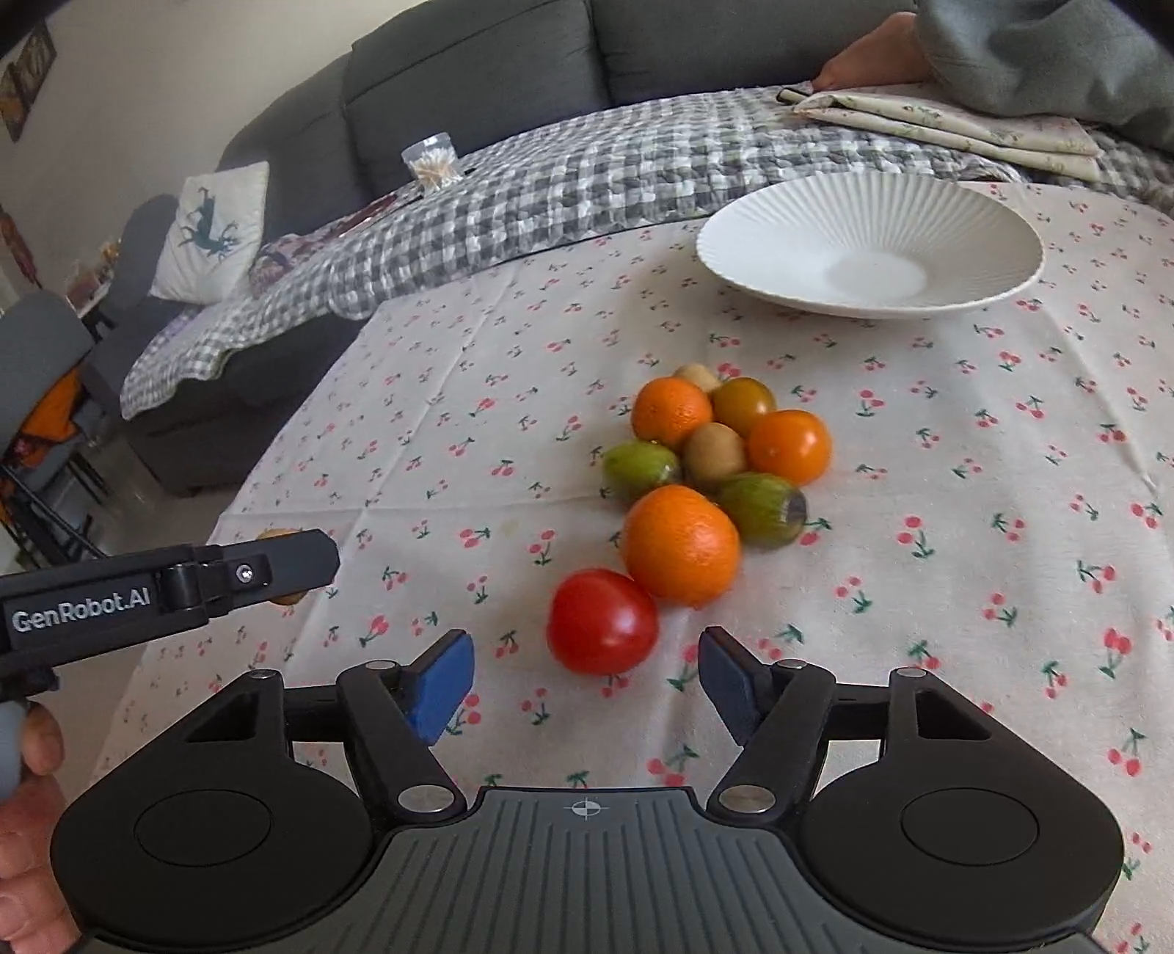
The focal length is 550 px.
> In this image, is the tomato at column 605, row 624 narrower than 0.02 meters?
no
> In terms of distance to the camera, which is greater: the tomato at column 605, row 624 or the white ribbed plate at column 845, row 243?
The white ribbed plate is more distant.
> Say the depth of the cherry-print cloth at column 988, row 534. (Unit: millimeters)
I'd say 163 millimeters.
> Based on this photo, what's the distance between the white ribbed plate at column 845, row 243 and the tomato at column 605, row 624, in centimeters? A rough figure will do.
Roughly 31 centimeters in a straight line.
